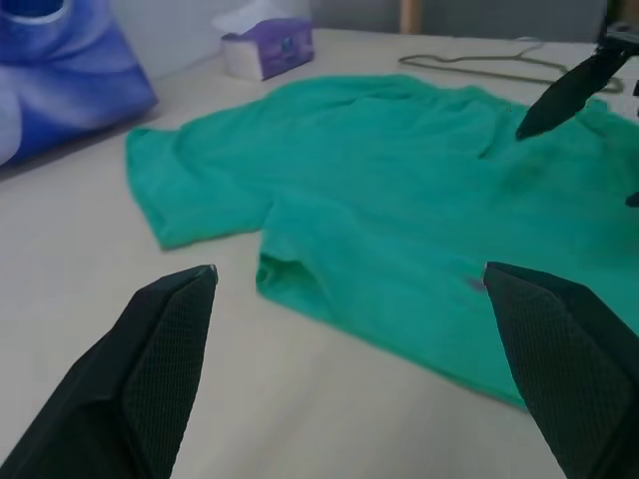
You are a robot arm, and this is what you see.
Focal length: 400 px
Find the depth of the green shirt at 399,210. About 286 millimeters.
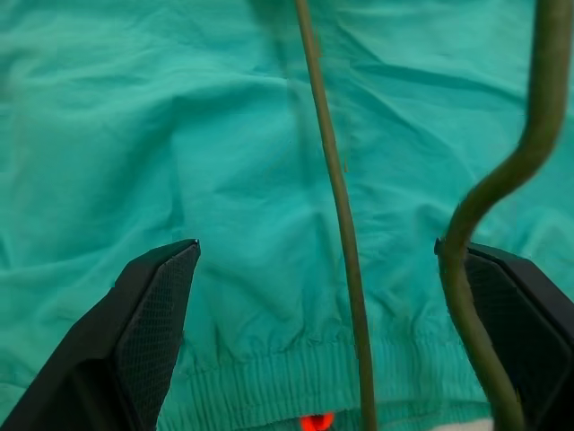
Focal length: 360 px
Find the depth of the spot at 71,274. About 134 millimeters.
